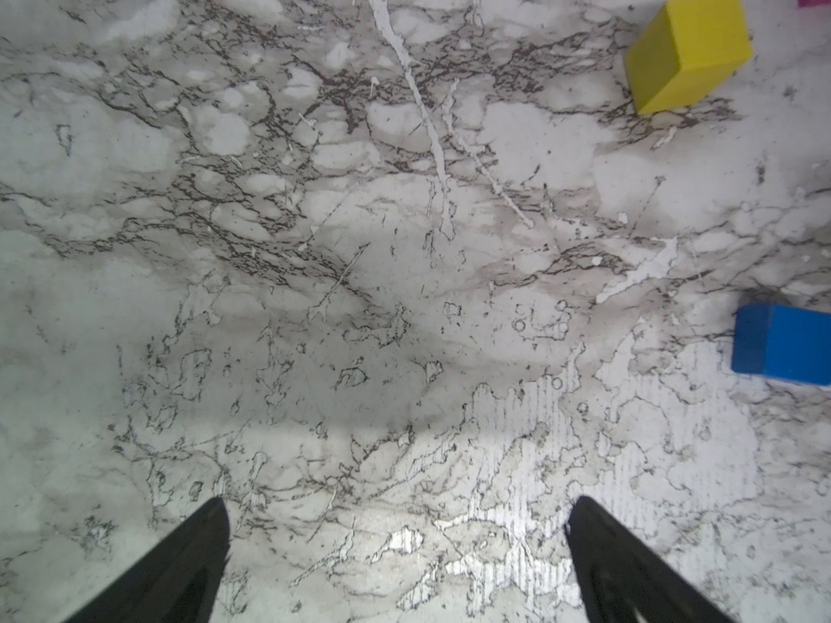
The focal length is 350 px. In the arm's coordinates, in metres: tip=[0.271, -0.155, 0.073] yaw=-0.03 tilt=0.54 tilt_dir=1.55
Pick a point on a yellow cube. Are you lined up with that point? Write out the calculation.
Yellow cube: pixel (689, 53)
Going straight down, the gripper lands at: (392, 446)
Error right in the picture ≈ 0.123 m
Error up in the picture ≈ 0.158 m
Picture right, in the arm's axes = (cos(yaw), sin(yaw)) = (cos(-0.03), sin(-0.03)) = (1.000, -0.030)
Picture up, in the arm's axes = (-sin(yaw), cos(yaw)) = (0.030, 1.000)
Move = error right · picture right + error up · picture up = 0.123 · (1.000, -0.030) + 0.158 · (0.030, 1.000) = (0.128, 0.154) m
New position = tip + move = (0.271, -0.155) + (0.128, 0.154) = (0.399, -0.001) m
Distance to move = √(0.128² + 0.154²) = 0.200 m
Lined up (within 0.02 m)? 0.200 ≥ 0.02, so no
